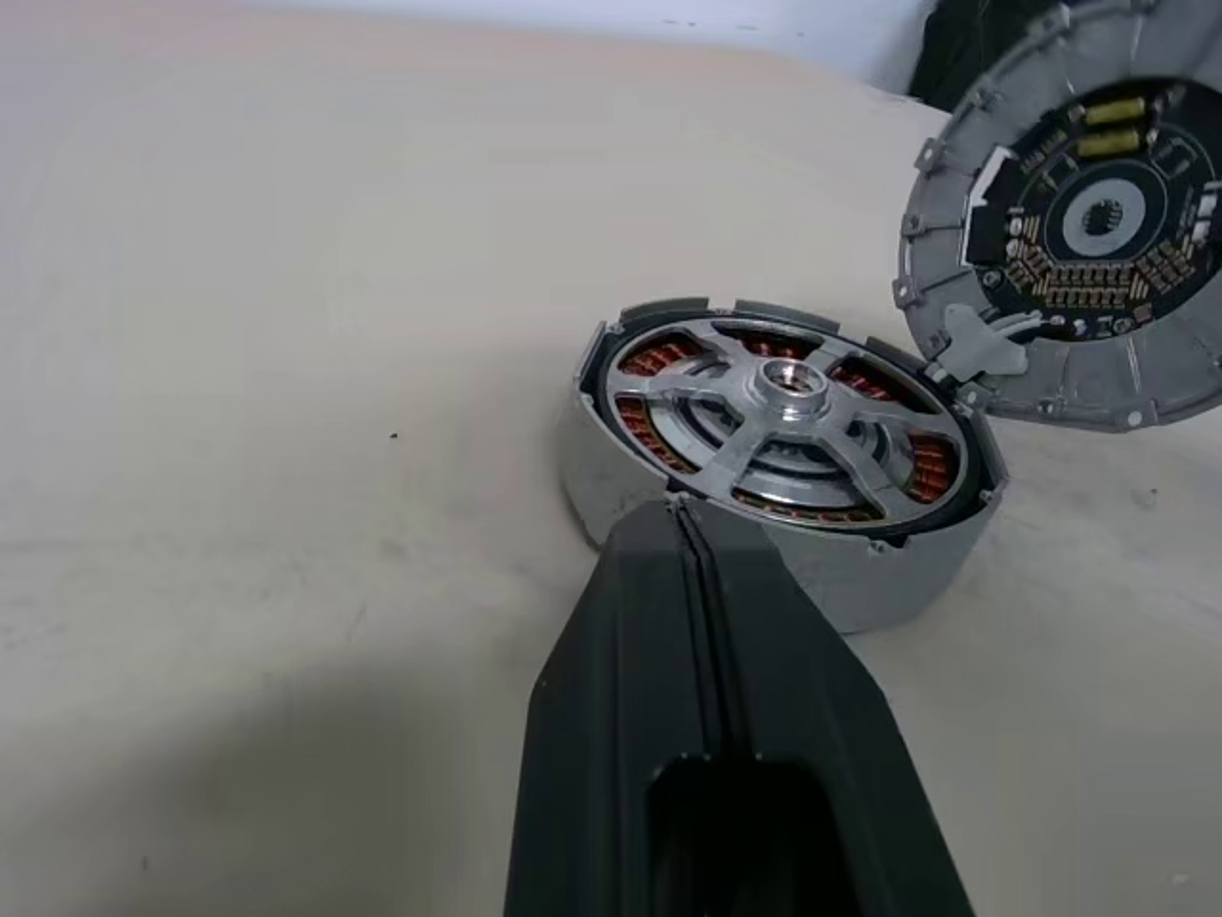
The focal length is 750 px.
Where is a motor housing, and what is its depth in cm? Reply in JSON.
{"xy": [860, 574], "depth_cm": 13.8}
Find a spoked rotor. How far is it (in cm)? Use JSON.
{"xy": [783, 402], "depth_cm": 15.7}
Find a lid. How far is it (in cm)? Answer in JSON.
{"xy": [1079, 230], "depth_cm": 15.3}
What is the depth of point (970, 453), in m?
0.16
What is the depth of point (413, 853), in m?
0.10
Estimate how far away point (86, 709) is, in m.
0.11
